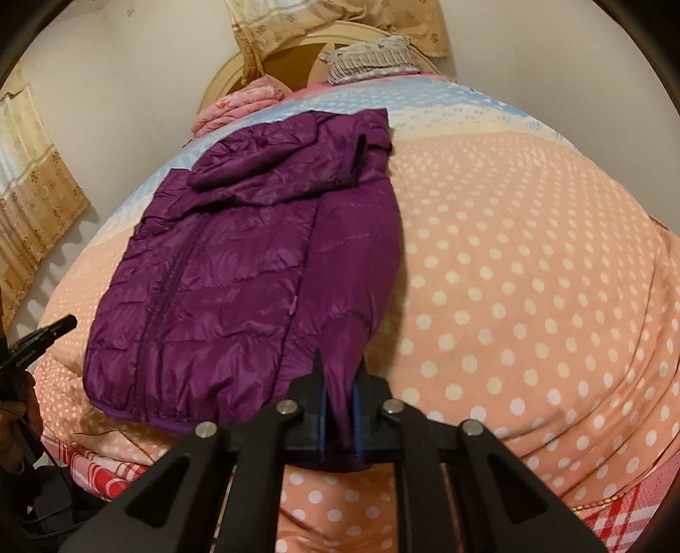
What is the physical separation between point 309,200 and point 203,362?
179mm

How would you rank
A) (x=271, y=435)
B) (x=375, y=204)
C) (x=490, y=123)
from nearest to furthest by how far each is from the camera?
(x=271, y=435)
(x=375, y=204)
(x=490, y=123)

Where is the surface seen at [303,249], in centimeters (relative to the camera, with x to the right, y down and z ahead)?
(-2.2, -3.2, 20.2)

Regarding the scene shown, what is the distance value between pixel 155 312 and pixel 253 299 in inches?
4.33

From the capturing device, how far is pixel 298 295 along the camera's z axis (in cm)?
17.1

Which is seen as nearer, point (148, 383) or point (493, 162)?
point (148, 383)

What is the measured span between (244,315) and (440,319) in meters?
0.130

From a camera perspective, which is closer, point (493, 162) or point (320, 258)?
point (320, 258)

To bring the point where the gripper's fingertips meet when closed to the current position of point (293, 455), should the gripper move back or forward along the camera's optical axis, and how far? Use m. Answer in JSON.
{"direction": "back", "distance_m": 0.064}

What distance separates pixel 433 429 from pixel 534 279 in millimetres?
135

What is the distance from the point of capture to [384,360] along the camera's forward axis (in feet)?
0.481

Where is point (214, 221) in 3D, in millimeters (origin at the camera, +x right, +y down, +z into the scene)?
(-137, -80, 275)

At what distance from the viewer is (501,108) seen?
1.343 feet

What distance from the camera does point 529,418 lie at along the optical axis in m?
0.096

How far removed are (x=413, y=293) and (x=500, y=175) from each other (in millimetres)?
176

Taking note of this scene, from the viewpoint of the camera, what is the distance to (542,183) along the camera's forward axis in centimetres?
18.3

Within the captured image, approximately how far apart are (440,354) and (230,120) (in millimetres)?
1561

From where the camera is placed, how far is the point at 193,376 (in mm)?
152

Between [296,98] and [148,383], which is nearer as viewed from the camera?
[148,383]

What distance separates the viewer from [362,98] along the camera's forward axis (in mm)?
646

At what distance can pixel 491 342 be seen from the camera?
0.129 m

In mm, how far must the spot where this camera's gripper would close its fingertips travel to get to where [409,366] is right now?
45

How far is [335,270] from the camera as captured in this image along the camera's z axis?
0.163 meters

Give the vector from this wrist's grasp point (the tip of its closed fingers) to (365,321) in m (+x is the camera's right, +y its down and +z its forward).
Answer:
(0.016, -0.021, 0.001)

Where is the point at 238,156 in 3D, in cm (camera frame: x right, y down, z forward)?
(-13.2, -18.9, 31.7)

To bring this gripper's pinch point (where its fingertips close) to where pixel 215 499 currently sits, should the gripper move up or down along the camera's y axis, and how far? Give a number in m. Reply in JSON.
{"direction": "down", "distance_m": 0.021}

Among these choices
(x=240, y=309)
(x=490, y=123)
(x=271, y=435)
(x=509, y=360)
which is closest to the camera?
(x=271, y=435)
